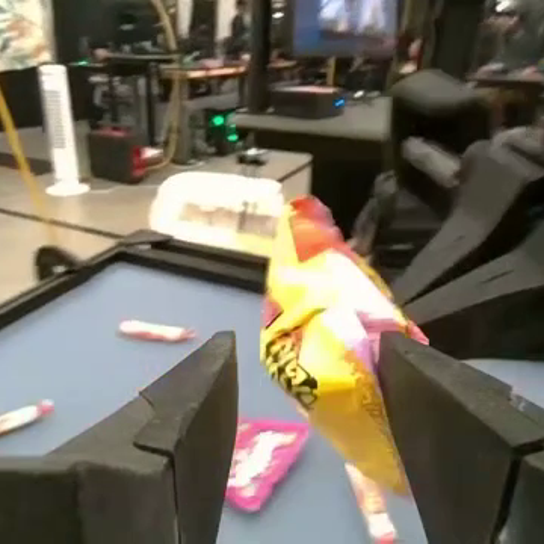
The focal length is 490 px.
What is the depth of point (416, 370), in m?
0.087
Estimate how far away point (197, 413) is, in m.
0.068
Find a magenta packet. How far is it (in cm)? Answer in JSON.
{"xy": [271, 440], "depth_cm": 37.9}
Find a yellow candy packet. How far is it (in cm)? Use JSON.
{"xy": [331, 310], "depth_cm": 11.8}
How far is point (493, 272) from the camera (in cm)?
14.6
